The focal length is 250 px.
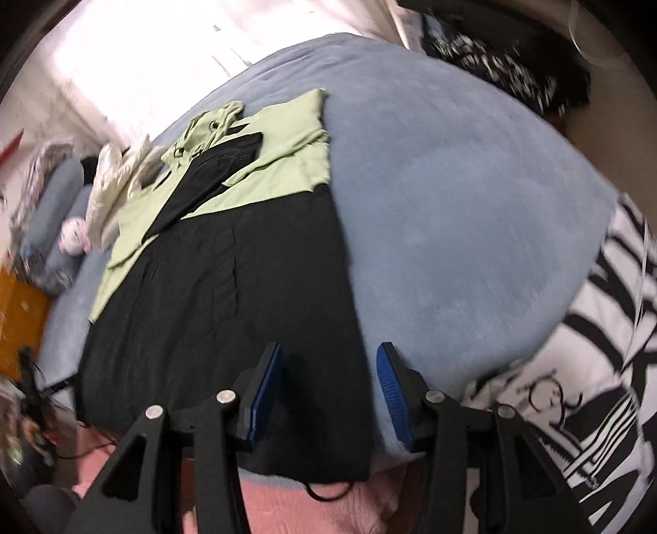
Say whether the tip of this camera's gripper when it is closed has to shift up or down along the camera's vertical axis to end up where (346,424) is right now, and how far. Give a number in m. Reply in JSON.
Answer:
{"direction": "down", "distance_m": 0.034}

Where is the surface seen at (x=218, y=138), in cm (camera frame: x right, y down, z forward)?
(-24.4, -31.7, 44.7)

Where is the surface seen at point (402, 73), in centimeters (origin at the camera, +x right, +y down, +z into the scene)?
(13.0, -37.3, 32.0)

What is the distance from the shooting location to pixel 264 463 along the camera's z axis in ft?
0.356

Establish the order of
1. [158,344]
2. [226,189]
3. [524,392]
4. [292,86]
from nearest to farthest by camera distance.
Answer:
[524,392] < [158,344] < [226,189] < [292,86]

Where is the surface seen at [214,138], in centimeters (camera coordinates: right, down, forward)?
(-26.3, -32.8, 46.1)

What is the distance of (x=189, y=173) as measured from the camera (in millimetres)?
402

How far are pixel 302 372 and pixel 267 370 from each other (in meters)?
0.043

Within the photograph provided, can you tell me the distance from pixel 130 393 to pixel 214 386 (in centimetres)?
14.9

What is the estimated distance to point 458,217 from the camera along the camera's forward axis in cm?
15.4

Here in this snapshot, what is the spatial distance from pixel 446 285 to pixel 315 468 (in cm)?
12.2

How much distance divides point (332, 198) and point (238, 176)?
189mm

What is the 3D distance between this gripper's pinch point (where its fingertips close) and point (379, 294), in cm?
4.6

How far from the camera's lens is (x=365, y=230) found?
0.182 m

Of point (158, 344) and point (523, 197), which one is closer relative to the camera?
point (523, 197)

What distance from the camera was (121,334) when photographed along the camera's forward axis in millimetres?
260

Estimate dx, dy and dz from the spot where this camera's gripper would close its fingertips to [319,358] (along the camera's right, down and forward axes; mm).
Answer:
(-7, 6, 6)

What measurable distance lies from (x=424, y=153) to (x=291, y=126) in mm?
222

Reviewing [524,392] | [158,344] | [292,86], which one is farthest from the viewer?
[292,86]

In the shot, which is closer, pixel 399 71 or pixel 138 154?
pixel 399 71

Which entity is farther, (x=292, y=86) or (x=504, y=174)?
(x=292, y=86)

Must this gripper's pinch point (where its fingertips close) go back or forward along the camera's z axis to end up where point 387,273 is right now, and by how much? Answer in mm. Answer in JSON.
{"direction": "forward", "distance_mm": 25}

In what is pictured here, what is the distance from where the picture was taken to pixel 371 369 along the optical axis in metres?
0.123

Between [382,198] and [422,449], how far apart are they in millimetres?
179

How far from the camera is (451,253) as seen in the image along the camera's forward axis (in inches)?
5.57

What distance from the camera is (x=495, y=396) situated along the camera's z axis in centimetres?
9.2

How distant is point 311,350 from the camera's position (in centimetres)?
14.0
